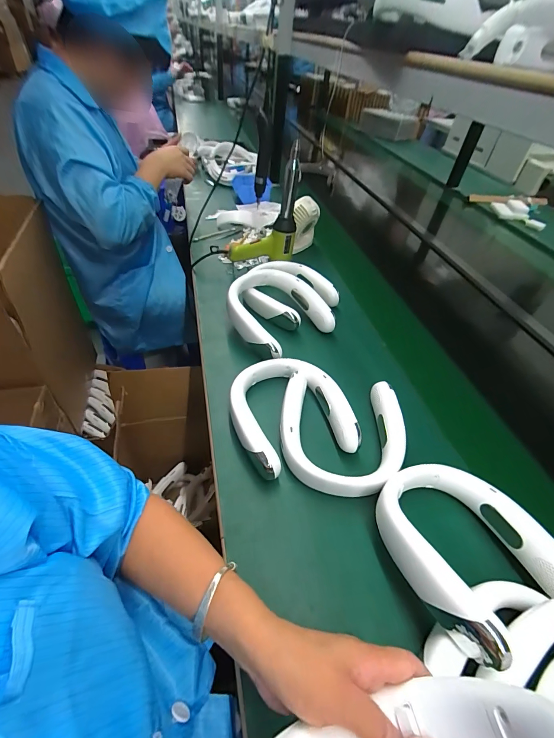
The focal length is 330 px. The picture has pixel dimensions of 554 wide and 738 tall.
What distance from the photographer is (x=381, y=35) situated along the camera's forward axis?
0.57 meters

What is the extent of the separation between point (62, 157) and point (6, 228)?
0.749ft

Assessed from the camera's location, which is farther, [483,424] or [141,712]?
[483,424]

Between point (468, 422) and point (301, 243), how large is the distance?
2.203ft

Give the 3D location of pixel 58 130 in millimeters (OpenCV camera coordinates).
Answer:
(-415, -454, 630)

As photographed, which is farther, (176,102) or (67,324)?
(176,102)

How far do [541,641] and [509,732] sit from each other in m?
0.19

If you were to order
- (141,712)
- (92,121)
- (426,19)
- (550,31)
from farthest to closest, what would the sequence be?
(92,121), (426,19), (550,31), (141,712)

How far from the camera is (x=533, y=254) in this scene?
5.159 ft

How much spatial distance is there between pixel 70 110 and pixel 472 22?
692 millimetres

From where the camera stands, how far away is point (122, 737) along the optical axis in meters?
0.22

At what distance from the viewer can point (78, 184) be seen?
68.0 centimetres

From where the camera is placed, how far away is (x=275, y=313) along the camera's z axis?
714 millimetres

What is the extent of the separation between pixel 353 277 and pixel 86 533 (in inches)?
38.29

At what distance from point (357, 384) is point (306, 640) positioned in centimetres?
43.1

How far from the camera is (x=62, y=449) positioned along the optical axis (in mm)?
310

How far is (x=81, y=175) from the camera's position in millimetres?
672

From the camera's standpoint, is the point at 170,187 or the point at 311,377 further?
the point at 170,187

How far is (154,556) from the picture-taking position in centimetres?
33.0

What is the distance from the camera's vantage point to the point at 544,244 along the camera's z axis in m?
1.19

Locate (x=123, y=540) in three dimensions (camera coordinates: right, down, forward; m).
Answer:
(-0.155, 0.173, 0.335)

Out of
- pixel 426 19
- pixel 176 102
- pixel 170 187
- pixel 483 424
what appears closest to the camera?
pixel 426 19

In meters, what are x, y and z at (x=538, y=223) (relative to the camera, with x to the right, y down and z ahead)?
(0.932, -0.517, 1.179)
